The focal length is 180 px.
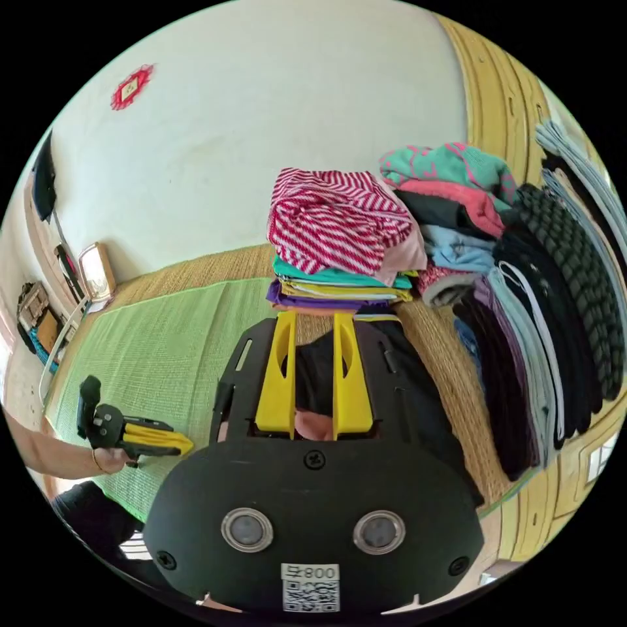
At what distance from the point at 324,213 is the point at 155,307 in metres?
0.608

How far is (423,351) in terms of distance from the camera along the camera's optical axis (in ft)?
0.977

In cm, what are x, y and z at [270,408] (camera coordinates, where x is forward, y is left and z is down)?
(6.4, 1.6, 3.3)

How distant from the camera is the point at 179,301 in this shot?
0.492 m

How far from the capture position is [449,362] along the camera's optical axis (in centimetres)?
27.6

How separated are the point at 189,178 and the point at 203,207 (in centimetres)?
12.1

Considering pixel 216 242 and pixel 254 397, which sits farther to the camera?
pixel 216 242

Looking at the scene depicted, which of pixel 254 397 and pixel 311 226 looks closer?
pixel 254 397

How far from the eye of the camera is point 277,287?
0.377 meters

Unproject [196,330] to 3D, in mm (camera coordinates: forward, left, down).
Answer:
(403, 284, 25)

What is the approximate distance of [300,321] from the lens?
0.398 meters

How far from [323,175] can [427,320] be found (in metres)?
0.391

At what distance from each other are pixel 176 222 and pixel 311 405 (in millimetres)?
769

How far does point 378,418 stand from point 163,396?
0.422 metres

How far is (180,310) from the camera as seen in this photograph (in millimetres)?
462

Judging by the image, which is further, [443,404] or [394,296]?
[394,296]

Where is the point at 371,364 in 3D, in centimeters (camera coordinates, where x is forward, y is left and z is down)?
(8.1, -2.7, 2.0)

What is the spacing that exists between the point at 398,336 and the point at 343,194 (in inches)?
10.68

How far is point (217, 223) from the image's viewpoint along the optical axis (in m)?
0.571

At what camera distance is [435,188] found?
0.893 ft

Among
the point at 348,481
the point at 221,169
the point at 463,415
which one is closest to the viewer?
the point at 348,481

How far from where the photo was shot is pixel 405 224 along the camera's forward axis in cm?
26.8

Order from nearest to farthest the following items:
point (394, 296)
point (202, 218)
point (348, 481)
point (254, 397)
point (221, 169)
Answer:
point (348, 481) → point (254, 397) → point (394, 296) → point (221, 169) → point (202, 218)
